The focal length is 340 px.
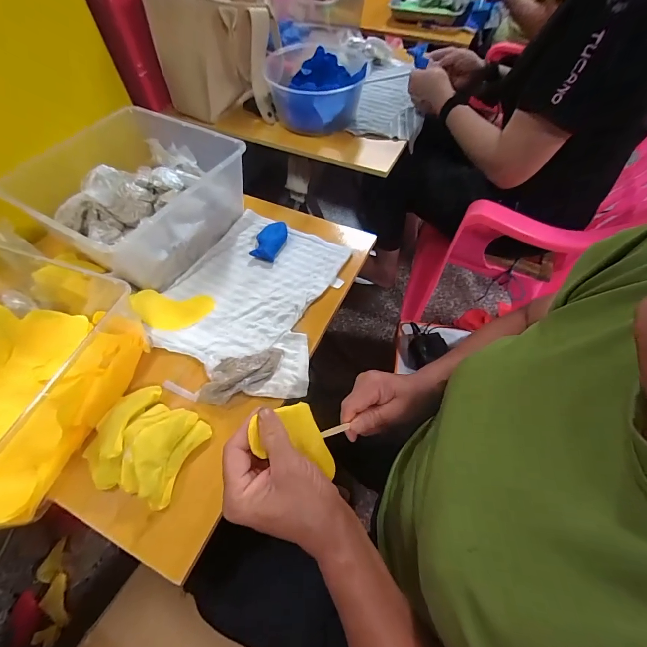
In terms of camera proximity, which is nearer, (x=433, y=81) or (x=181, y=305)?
(x=181, y=305)

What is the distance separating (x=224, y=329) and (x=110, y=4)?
710 millimetres

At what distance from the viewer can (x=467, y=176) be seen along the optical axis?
0.809 m

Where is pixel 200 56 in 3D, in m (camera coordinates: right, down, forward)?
(-0.269, -0.583, 0.749)

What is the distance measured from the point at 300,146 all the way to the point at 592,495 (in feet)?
2.518

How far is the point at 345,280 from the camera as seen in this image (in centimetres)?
60.3

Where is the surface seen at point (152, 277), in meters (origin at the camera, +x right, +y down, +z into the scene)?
(-0.275, -0.074, 0.552)

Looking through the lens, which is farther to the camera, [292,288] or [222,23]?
[222,23]

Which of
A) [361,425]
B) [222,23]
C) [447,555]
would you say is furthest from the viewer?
[222,23]

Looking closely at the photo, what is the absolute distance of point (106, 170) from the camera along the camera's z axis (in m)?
0.576

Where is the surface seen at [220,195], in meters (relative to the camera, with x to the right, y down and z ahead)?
(-0.182, -0.228, 0.609)

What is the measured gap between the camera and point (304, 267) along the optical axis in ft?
2.039

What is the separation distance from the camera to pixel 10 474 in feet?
1.371

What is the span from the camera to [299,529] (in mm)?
240

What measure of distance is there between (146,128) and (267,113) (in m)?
0.275

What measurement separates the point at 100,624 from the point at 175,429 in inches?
18.15

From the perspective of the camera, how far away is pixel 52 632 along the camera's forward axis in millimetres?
740

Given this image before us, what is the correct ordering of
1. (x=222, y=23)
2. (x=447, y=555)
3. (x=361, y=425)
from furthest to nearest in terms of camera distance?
1. (x=222, y=23)
2. (x=361, y=425)
3. (x=447, y=555)

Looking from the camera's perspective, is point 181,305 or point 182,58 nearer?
point 181,305

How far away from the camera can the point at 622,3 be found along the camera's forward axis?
44.8cm

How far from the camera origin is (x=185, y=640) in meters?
0.601

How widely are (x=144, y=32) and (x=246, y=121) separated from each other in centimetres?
27.1

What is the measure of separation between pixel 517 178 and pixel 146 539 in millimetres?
823
